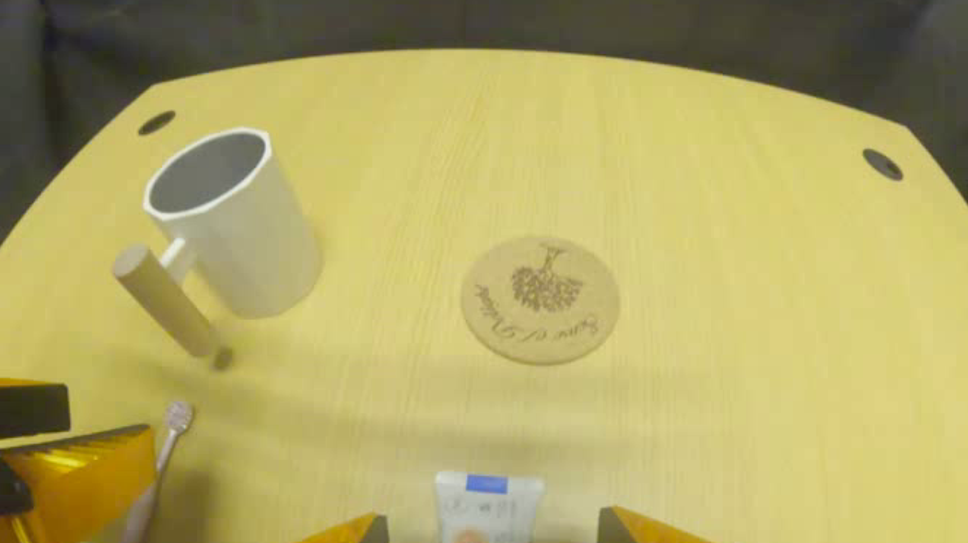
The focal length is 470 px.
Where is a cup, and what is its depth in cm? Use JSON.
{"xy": [259, 262], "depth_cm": 23.1}
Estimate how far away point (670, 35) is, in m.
0.46
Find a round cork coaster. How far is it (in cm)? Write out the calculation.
Pixel: (538, 283)
Edges: (462, 300), (618, 300)
Apparent span = 618 - 462 = 156 px
Actual span: about 9.5 cm
Distance from the camera = focal length * actual span / apparent span = 470 * 9.5 / 156 = 28.6 cm
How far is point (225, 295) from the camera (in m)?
0.25
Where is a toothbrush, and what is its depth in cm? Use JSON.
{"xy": [180, 410], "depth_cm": 22.5}
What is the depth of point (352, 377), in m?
0.25
